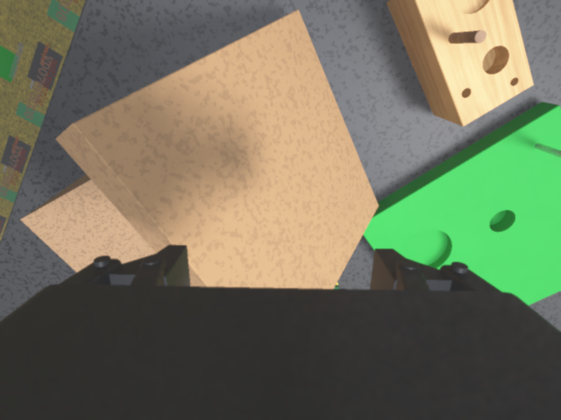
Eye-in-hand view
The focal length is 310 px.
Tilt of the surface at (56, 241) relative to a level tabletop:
0 degrees
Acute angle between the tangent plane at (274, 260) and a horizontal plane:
52 degrees
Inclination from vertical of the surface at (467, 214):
90 degrees
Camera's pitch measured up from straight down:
28 degrees
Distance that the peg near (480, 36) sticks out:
3 cm
